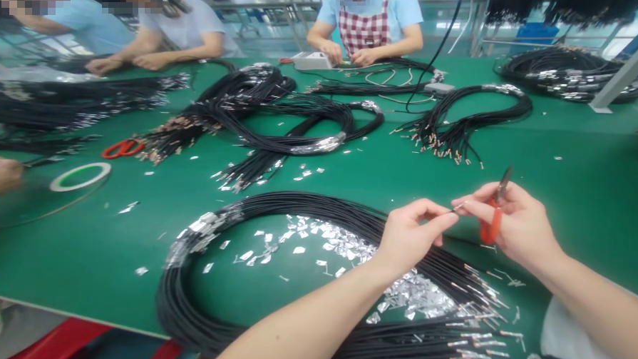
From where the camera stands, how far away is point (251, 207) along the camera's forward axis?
453 millimetres

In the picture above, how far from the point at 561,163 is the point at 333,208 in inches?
18.97

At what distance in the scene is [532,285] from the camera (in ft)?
0.800

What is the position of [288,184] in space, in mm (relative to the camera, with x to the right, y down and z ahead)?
(-56, 11, 497)

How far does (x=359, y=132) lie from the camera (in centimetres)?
54.7

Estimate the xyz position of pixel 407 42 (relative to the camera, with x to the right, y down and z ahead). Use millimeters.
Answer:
(334, -729, 769)

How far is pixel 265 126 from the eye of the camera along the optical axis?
685 millimetres

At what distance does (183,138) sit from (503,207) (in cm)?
76.0

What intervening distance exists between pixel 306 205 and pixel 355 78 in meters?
0.660

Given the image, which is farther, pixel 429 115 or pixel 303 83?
pixel 303 83

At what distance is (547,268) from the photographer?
0.559ft

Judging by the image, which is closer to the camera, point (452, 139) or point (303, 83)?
point (452, 139)

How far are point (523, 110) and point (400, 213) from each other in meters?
0.574

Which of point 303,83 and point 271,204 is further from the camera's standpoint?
point 303,83

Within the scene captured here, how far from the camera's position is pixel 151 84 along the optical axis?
41.97 inches

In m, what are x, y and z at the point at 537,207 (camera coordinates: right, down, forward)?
(0.214, 0.042, 0.176)

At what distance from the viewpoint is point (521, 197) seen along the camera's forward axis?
0.608 ft

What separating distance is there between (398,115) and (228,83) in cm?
62.2

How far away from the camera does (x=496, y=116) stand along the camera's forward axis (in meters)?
0.452

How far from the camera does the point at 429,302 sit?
0.908 ft

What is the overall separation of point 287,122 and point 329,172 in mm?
280
